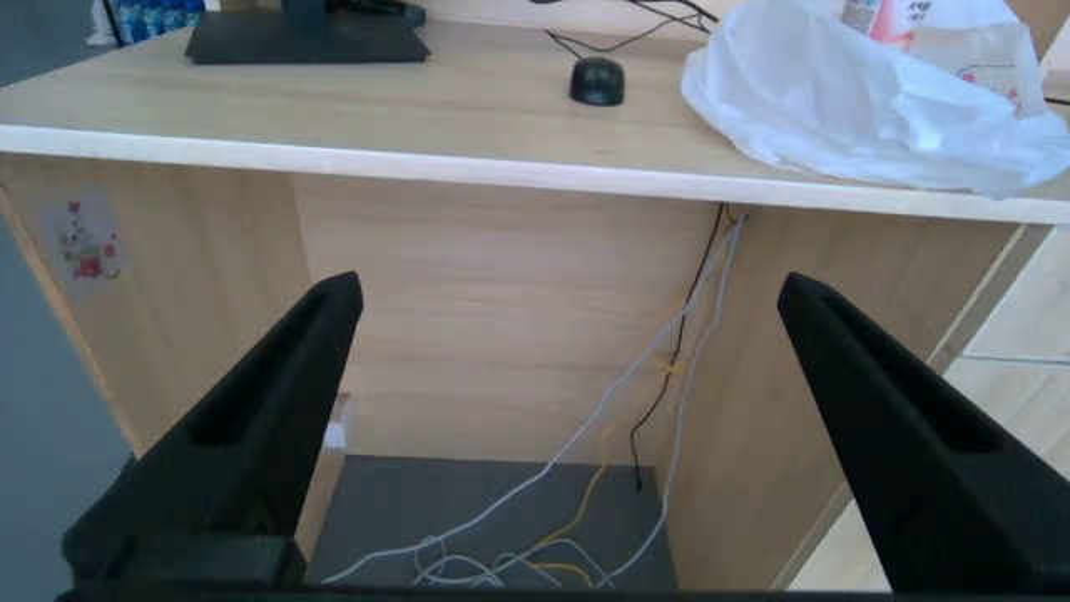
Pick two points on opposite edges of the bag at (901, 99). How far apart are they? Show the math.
Physical span ≈ 26.6 cm
Edges: (686, 99), (1042, 99)
Span in pixels = 1042 - 686 = 356 px
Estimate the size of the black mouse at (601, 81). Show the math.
Physical span ≈ 4.8 cm
Edges: (570, 81), (624, 81)
Span in pixels = 624 - 570 = 54 px
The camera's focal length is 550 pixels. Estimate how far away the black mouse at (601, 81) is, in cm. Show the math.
Distance from the camera = focal length × physical span / span in pixels = 550 × 4.8 / 54 = 48.9 cm
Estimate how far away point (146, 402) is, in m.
0.58
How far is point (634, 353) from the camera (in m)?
1.06
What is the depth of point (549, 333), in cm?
103.9
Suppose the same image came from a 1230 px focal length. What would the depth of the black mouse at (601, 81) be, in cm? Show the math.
Distance from the camera = focal length × physical span / span in pixels = 1230 × 4.8 / 54 = 109.3 cm
